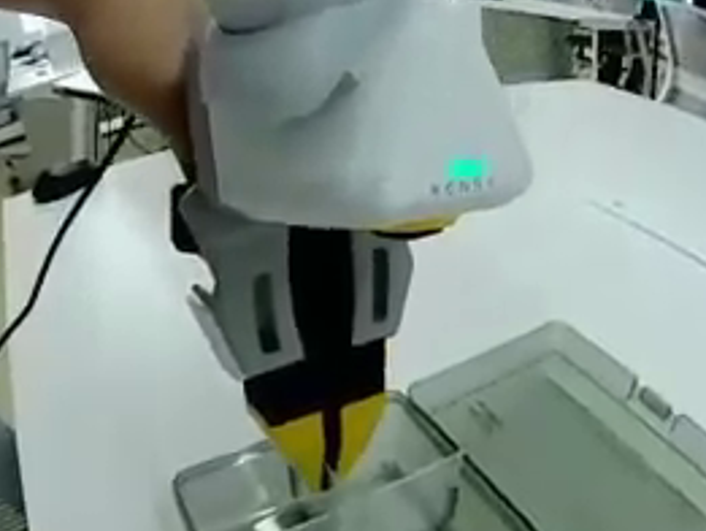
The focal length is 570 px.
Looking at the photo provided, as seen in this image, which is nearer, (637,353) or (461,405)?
(461,405)

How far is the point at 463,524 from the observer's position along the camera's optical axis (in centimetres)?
24.0

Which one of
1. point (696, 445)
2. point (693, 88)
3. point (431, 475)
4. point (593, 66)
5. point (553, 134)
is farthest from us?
point (593, 66)

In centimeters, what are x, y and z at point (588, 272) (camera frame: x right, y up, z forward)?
(20.4, -0.1, 46.4)

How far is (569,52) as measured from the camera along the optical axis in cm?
412.8

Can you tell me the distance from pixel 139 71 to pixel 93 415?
25.3 centimetres

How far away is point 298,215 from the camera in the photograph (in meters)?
0.122

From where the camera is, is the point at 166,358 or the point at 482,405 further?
the point at 166,358

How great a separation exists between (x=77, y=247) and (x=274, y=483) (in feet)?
1.292

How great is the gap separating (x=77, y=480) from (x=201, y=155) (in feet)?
0.747

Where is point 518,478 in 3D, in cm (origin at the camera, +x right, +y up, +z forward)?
(8.4, -10.0, 25.9)

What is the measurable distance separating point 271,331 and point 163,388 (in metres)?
0.195

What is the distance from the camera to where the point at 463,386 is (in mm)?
294

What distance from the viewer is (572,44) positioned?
13.464 feet

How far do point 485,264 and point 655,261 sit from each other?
0.173 meters

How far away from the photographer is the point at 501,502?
0.713ft

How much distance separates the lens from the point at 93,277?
47.8cm

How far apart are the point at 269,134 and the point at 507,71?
4.296m

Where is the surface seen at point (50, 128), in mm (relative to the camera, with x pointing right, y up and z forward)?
(-1277, 633, 2178)

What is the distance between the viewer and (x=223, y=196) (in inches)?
5.51

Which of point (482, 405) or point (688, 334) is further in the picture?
point (688, 334)

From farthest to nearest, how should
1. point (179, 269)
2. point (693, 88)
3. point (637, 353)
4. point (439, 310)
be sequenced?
point (693, 88) > point (179, 269) > point (439, 310) > point (637, 353)

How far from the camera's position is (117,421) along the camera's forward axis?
1.048 ft
